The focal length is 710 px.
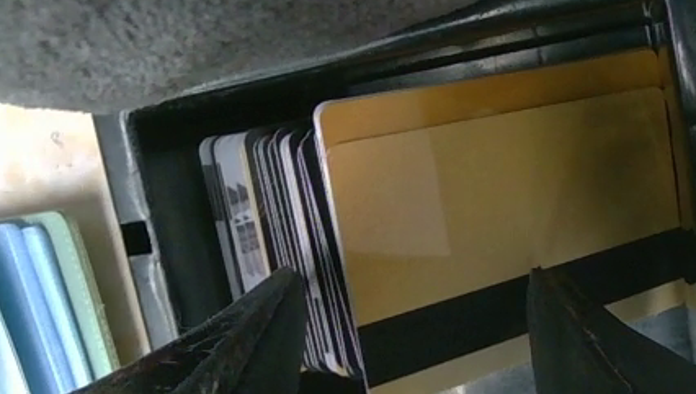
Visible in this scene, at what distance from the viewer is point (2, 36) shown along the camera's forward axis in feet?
0.231

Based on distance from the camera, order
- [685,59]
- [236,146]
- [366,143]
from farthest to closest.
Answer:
[236,146], [366,143], [685,59]

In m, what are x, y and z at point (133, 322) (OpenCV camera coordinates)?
(-0.072, 0.043, 0.253)

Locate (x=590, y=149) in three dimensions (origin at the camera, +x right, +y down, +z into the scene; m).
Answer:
(0.050, -0.010, 0.141)

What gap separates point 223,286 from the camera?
0.162 metres

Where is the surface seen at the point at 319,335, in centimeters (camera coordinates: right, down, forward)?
(-0.5, 2.9, 15.0)

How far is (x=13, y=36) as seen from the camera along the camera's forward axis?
0.231 feet

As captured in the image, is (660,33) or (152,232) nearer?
(660,33)

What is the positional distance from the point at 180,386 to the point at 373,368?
5.6 cm

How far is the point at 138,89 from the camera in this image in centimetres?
9.1

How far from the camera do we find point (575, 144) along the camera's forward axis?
0.461 feet

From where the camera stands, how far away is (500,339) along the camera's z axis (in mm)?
143

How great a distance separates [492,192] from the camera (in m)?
0.139

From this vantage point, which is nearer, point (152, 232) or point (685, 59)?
point (685, 59)

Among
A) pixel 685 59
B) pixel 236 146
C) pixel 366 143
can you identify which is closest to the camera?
pixel 685 59

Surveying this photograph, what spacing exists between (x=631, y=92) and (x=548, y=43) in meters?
0.021

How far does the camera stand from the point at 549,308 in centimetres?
12.2

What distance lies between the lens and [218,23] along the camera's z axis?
7.4 cm

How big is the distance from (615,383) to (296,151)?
0.079 meters

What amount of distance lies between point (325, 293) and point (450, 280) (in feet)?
0.081

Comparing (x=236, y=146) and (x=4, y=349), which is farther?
(x=4, y=349)

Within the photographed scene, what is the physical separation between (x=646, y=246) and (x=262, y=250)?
8.2cm

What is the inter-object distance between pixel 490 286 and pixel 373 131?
0.130 ft
